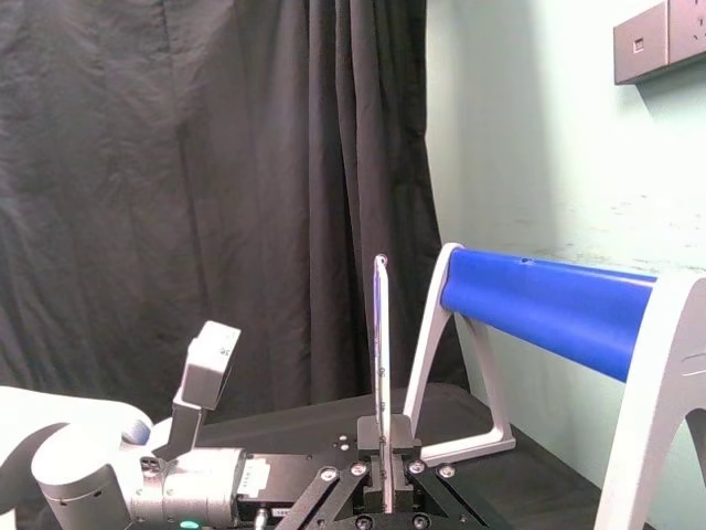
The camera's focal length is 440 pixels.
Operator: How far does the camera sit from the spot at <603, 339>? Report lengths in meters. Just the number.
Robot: 0.290
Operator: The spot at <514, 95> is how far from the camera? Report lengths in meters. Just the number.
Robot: 0.950
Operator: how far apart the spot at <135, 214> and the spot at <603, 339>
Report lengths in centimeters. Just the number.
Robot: 122.1
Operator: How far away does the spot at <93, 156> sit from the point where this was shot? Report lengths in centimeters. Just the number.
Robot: 119.3
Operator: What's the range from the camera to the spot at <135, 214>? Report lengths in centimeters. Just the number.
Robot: 120.3
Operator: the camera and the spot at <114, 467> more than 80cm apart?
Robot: no
